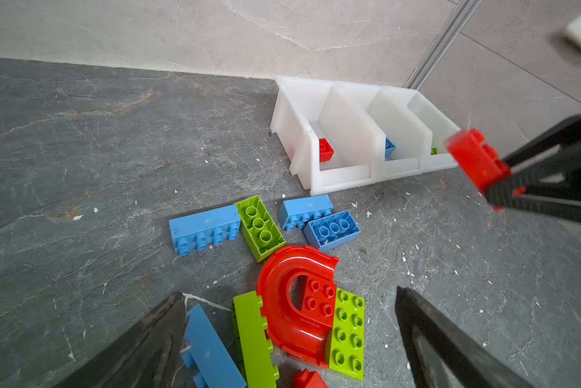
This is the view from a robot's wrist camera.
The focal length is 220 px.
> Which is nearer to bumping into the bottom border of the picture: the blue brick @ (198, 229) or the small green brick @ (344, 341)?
The small green brick.
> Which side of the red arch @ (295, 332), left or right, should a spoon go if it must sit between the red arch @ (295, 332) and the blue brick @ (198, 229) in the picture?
Left.
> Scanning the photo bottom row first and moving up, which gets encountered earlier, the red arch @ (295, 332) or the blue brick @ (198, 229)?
The red arch.
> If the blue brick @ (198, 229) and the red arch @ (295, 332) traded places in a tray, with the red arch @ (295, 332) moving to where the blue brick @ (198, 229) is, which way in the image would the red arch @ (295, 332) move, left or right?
Left.
